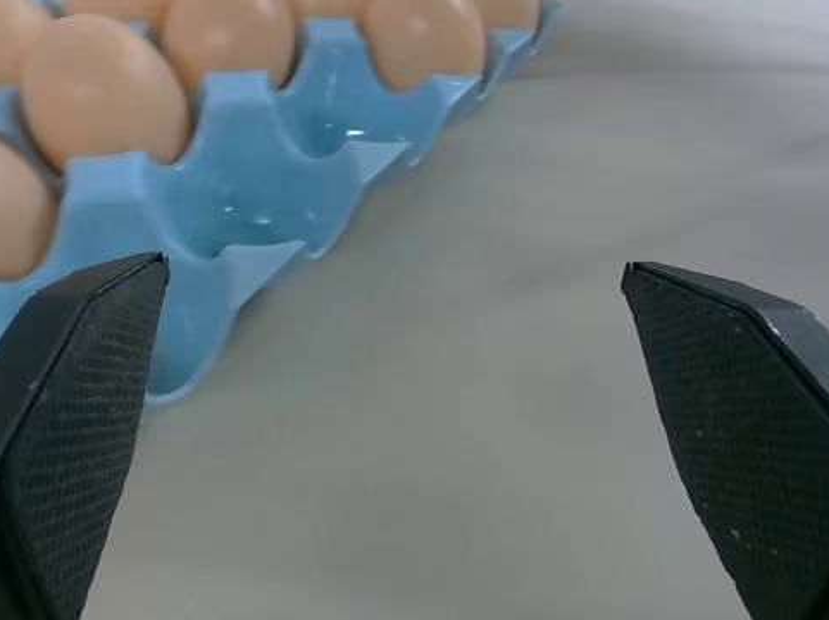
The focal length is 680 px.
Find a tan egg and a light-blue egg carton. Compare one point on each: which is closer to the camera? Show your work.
Tan egg: pixel (424, 28), depth ≈ 23.0 cm
Light-blue egg carton: pixel (274, 173), depth ≈ 19.1 cm
Comparison: 19.1 < 23.0
Closer: light-blue egg carton
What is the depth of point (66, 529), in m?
0.07
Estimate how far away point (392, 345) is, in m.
0.17
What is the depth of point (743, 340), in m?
0.07
